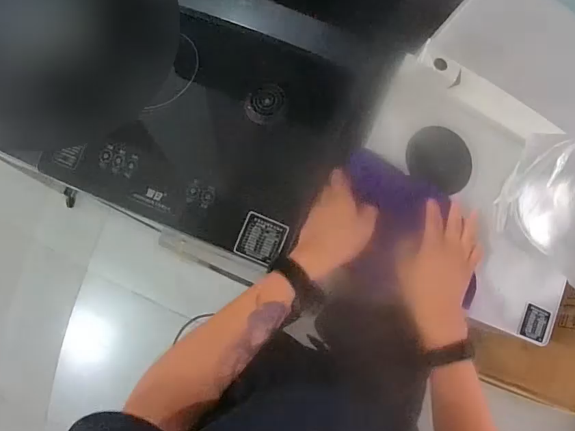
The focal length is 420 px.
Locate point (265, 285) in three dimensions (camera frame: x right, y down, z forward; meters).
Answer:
(-0.022, 0.069, 0.416)

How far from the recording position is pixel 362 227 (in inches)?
18.85

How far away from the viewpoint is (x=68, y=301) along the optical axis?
1.35 metres

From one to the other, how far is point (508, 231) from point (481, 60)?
0.813 feet

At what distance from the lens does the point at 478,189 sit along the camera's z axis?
1.806ft

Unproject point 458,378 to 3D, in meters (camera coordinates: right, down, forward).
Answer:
(0.177, 0.170, 0.390)

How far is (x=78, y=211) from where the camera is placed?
135.1 centimetres

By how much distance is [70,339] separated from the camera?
4.439ft

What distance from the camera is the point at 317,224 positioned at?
1.620 ft

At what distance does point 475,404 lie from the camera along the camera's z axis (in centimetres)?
36.6

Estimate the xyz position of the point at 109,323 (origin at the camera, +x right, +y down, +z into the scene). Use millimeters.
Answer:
(-650, 352, 1371)

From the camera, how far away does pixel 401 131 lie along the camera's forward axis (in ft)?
1.84

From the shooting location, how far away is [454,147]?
57.8cm
